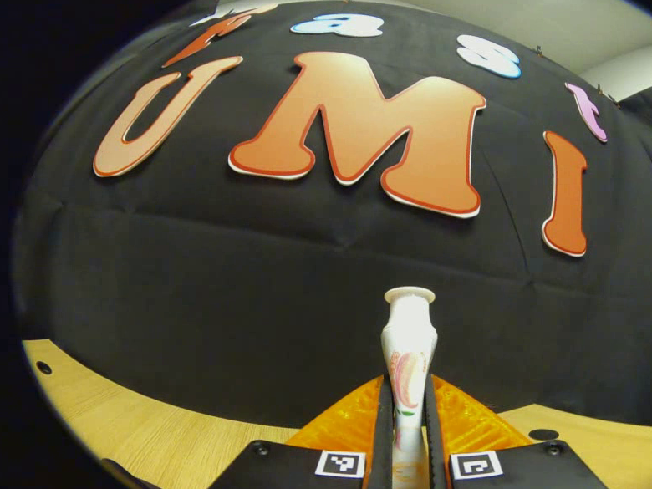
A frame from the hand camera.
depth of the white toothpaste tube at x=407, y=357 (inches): 4.4
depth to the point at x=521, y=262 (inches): 15.2
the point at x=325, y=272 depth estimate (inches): 14.1
